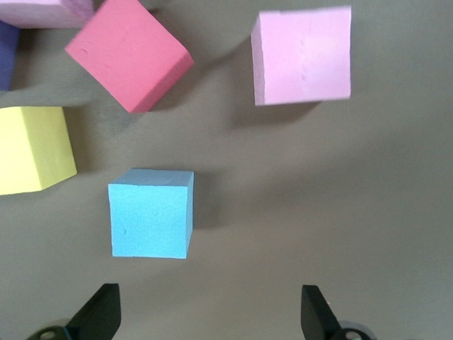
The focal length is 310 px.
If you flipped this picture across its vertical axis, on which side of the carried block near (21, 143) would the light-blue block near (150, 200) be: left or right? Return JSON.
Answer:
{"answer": "left"}
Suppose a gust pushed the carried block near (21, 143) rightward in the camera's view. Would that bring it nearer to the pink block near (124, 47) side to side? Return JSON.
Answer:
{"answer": "yes"}
